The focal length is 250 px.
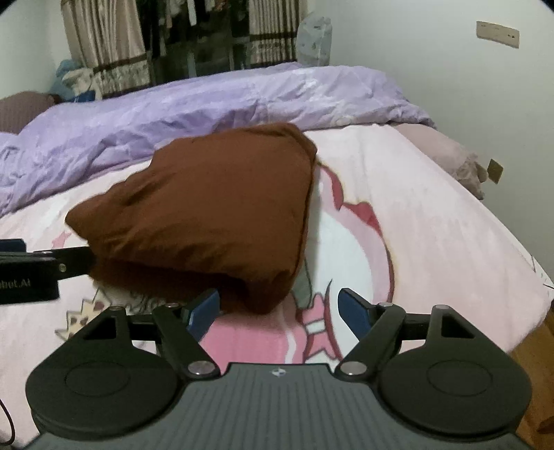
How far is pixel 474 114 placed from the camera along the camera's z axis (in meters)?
0.818

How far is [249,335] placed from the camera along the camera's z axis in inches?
8.85

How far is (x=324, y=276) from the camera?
0.899ft

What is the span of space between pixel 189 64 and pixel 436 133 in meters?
3.115

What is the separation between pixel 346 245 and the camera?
308 millimetres

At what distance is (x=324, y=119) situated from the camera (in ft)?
2.040

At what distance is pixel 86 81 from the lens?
1539mm

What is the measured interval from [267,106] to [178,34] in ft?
9.251

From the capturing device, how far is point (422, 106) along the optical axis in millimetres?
1148

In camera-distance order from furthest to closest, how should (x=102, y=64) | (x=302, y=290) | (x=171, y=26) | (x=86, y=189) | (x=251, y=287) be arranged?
(x=171, y=26) → (x=102, y=64) → (x=86, y=189) → (x=302, y=290) → (x=251, y=287)

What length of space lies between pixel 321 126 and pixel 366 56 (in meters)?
1.441

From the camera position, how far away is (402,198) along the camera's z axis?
382mm

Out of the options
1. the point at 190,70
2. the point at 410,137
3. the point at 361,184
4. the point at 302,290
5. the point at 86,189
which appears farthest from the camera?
the point at 190,70

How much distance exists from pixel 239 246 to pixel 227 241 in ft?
0.036

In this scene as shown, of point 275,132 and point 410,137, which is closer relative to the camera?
point 275,132

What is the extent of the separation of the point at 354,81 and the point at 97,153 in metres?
0.870

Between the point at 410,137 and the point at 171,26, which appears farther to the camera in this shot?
the point at 171,26

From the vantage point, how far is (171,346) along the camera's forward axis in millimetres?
67

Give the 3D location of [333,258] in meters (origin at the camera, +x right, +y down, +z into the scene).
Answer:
(0.066, 0.027, 0.293)

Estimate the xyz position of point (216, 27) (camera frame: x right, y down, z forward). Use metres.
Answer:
(-0.713, -2.457, 2.261)

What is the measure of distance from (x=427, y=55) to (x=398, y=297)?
1.406 m

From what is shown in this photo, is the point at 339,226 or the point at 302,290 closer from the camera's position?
the point at 302,290

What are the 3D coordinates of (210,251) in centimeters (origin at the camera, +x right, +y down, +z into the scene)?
(-5.4, 1.3, 20.7)
